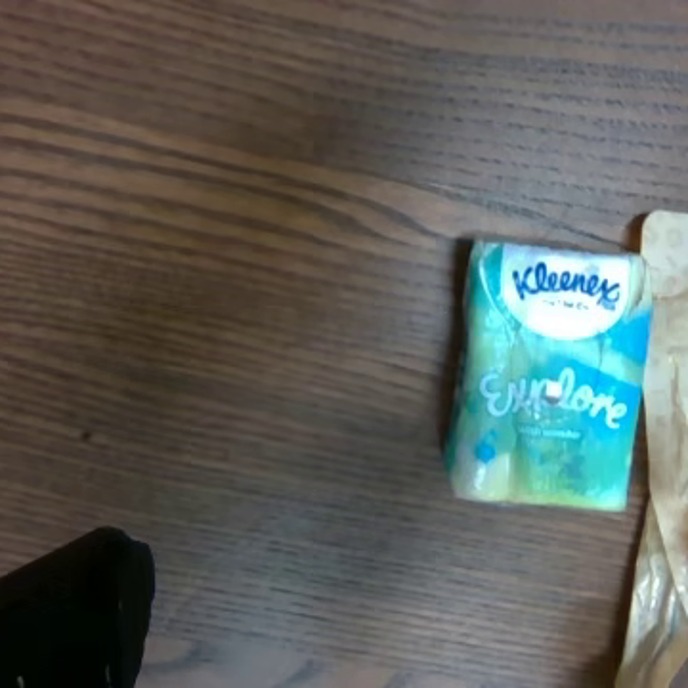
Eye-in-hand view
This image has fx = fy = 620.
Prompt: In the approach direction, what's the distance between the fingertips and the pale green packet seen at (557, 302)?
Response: 87 mm

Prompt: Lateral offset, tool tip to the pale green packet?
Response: right: 33 mm

